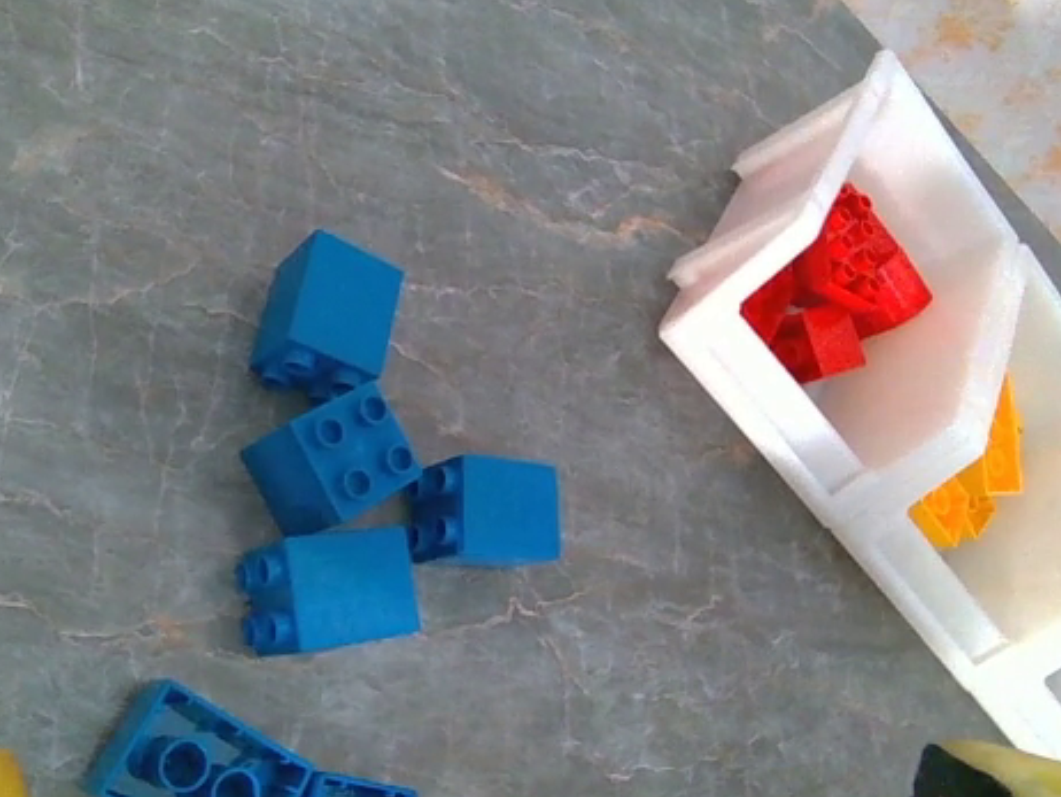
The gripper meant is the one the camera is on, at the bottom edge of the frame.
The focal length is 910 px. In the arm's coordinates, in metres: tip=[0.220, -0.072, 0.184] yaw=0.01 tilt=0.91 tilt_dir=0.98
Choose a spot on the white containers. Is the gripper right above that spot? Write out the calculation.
White containers: at (763, 398)
Where the gripper would land: (74, 737)
Gap right in the picture ≈ 0.247 m
Gap up in the picture ≈ 0.126 m
Picture right, in the arm's axes = (cos(yaw), sin(yaw)) = (cos(0.01), sin(0.01)) = (1.000, 0.010)
Picture up, in the arm's axes = (-sin(yaw), cos(yaw)) = (-0.010, 1.000)
Move = gap right * picture right + gap up * picture up = 0.247 * (1.000, 0.010) + 0.126 * (-0.010, 1.000) = (0.246, 0.128) m
Goal = tip + move = (0.220, -0.072) + (0.246, 0.128) = (0.466, 0.056) m
Distance to move = sqrt(0.246^2 + 0.128^2) = 0.277 m
Lined up (within 0.02 m)? 0.277 >= 0.02, so no
